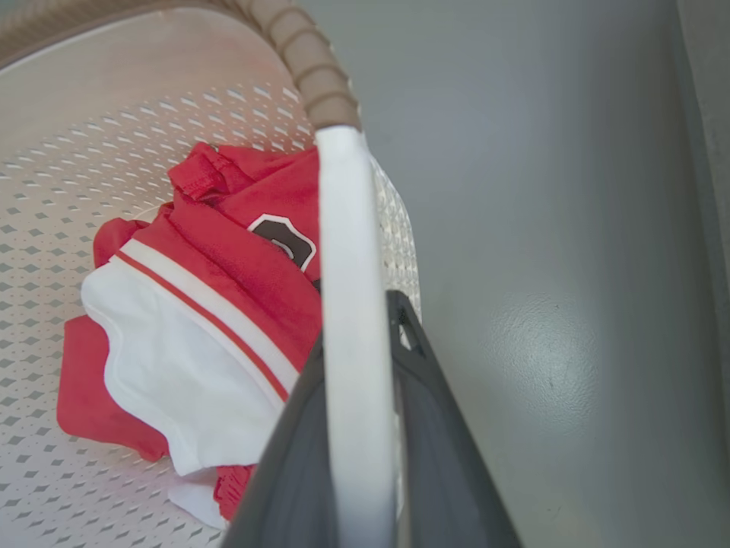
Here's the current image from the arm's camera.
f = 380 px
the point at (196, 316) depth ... 15.9 centimeters.
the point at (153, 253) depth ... 16.8 centimeters.
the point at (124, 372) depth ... 17.8 centimeters.
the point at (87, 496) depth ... 20.0 centimeters.
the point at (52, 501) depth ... 19.5 centimeters.
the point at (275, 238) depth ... 18.0 centimeters.
